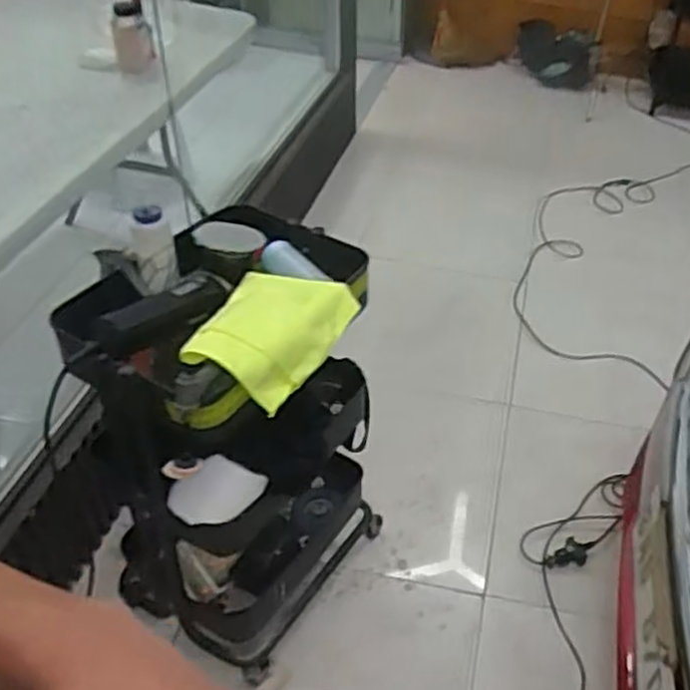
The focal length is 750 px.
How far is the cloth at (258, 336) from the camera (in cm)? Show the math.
Opposite edges: (344, 283), (246, 394)
Real size ≈ 21.6 cm
Size in the image = sqrt((344 - 246)^2 + (394 - 283)^2) = 148 px
Distance from the camera = focal length * real size / size in the image = 750 * 21.6 / 148 = 109.5 cm
